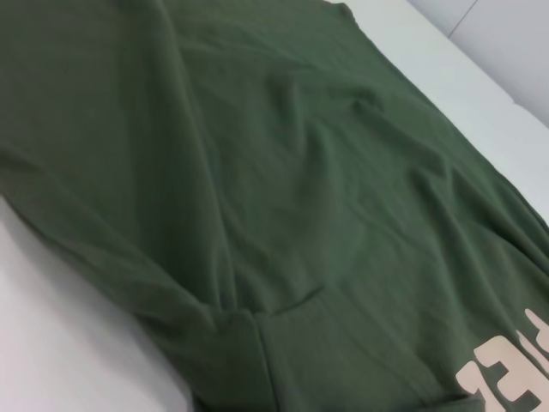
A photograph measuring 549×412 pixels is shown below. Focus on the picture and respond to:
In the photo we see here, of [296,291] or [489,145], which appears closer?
[296,291]

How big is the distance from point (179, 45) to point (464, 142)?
31.2 cm

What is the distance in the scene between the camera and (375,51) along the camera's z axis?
61.6 cm

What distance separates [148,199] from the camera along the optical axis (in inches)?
9.53

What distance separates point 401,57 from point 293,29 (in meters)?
0.20

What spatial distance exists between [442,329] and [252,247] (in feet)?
0.39

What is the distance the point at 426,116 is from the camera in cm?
52.2

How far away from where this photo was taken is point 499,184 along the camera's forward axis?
49.1cm

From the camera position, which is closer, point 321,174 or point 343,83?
point 321,174

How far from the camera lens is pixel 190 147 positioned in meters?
0.27

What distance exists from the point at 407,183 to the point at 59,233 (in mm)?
274

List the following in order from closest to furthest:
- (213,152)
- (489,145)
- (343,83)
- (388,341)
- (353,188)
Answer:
(388,341), (213,152), (353,188), (343,83), (489,145)

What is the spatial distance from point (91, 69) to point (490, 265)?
291 millimetres

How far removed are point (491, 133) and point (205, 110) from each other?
16.57 inches

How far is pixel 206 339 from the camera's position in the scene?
0.19m

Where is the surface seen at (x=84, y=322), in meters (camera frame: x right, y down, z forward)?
(-0.067, 0.041, 0.192)

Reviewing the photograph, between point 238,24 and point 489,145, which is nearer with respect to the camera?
point 238,24

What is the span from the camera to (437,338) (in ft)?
0.93

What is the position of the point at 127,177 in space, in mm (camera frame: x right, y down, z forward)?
(-67, -16, 250)

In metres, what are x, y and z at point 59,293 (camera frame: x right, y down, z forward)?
(-0.077, 0.031, 0.195)

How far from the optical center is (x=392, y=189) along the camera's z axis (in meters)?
0.38

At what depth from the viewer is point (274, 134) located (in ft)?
1.16

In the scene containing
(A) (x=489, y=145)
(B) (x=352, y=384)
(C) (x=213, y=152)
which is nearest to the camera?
(B) (x=352, y=384)
